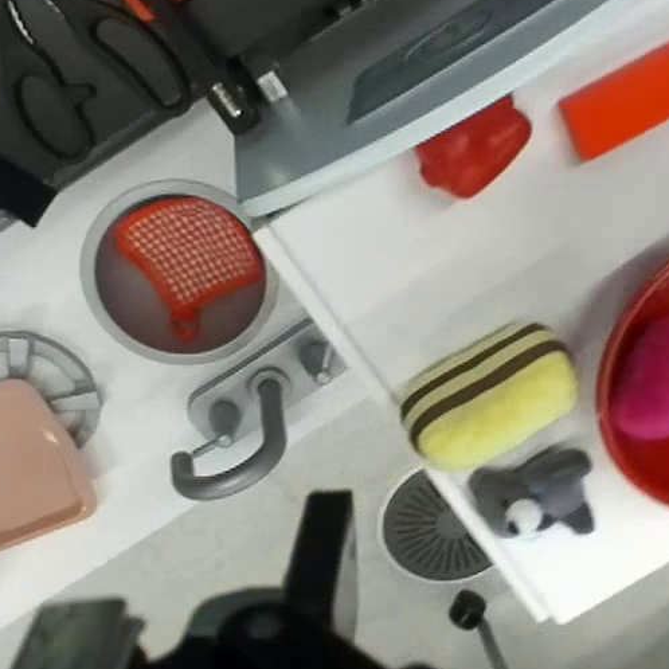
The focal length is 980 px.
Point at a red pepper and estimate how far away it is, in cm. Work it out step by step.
Position in the image: (472, 149)
Endpoints: (424, 182), (529, 124)
Apparent size = √((529 - 424)² + (182 - 124)²) = 120 px
Physical size ≈ 5.1 cm
Depth = focal length × physical size / apparent size = 980 × 5.1 / 120 = 41.6 cm
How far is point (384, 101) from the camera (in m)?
0.438
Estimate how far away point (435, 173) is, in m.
0.424
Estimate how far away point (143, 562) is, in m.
1.474
